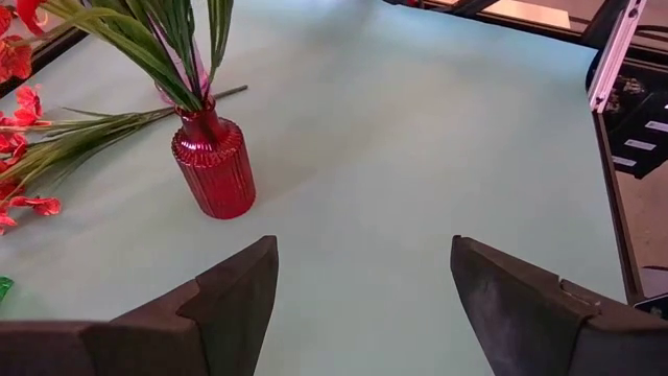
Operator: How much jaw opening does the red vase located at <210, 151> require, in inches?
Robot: 2.2
